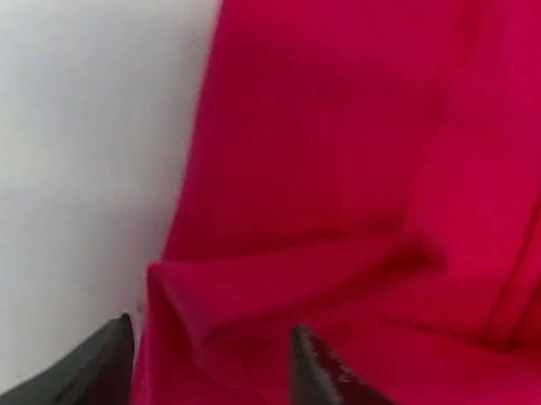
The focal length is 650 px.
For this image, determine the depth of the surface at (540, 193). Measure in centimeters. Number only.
24.3
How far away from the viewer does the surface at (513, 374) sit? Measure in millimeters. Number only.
250
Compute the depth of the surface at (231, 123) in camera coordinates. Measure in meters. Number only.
0.189
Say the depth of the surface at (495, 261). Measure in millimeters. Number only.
243
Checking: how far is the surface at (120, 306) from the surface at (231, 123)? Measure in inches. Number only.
2.5
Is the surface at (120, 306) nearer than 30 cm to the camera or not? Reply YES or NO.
YES
